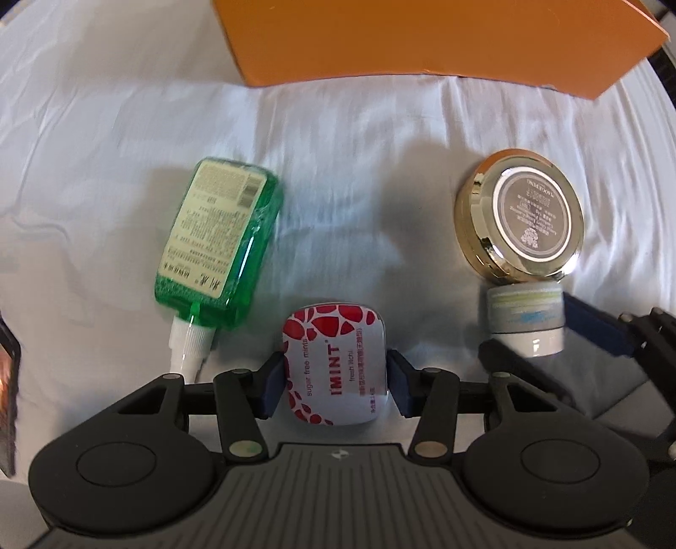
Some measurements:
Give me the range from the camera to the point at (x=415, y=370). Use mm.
Approximately 110 mm
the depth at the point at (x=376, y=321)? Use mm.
Approximately 131 mm
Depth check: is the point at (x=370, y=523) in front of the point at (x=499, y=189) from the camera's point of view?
Yes
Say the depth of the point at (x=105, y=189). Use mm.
Approximately 155 mm
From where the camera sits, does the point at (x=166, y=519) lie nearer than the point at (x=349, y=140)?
Yes
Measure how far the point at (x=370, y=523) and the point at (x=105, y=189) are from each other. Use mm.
Approximately 216 mm
